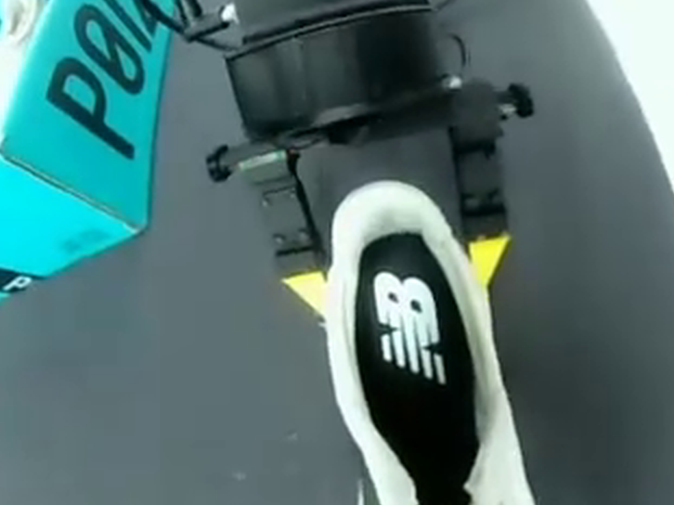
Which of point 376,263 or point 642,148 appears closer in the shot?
point 376,263

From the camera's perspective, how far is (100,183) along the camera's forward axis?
0.964 feet

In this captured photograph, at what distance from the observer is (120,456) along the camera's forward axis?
298 millimetres

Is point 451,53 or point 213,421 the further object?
point 451,53

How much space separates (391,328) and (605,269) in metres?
0.147

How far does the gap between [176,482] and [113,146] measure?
24.6 centimetres

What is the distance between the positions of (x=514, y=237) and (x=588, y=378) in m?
0.101

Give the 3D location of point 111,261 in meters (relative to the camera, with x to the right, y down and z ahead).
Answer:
(-0.187, -0.001, 0.347)

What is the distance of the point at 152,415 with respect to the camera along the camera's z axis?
0.300m

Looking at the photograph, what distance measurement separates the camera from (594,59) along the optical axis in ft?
0.996

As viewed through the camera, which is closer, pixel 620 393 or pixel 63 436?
pixel 620 393

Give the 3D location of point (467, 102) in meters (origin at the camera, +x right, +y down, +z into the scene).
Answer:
(0.050, -0.064, 0.178)

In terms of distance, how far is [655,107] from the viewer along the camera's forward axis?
1.026 m

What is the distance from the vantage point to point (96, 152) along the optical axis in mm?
290

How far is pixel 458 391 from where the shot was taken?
21.7cm

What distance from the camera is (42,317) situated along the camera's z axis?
0.355 m

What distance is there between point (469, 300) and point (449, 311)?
3.2 centimetres

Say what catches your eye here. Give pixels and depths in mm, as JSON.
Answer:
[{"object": "black insole", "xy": [417, 365], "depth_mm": 224}]
